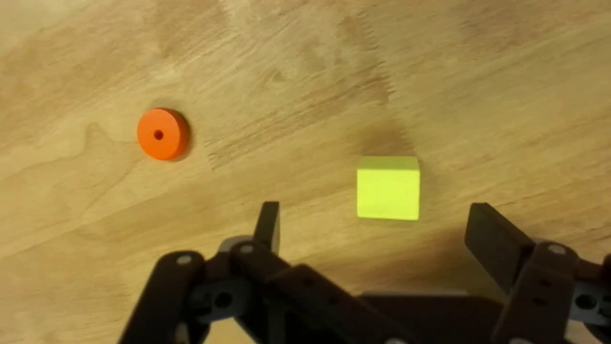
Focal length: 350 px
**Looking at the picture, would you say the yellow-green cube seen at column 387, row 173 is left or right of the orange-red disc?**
Right.

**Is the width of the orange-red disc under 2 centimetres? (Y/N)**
N.

